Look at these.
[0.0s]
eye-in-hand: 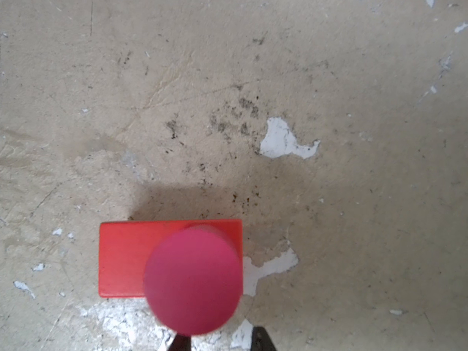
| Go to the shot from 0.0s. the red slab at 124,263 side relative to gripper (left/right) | left |
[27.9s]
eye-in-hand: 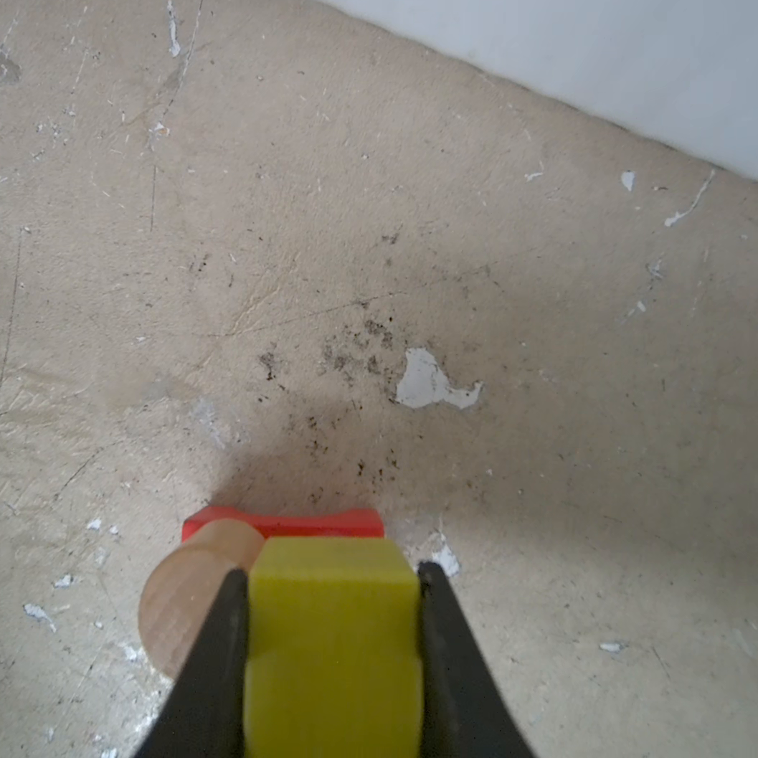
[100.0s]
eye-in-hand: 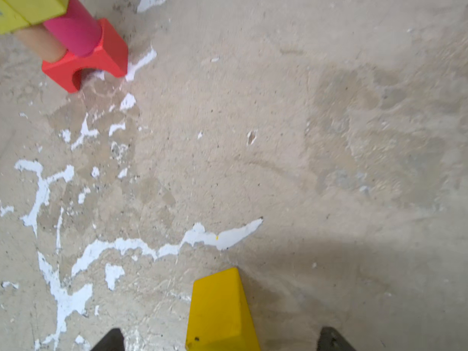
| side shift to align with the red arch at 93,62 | left 10 cm |
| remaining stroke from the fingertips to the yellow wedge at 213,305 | 3 cm |
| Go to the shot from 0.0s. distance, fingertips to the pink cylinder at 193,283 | 3 cm |
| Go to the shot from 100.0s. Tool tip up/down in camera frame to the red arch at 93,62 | up |
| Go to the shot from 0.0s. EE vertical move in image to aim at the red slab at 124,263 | up |
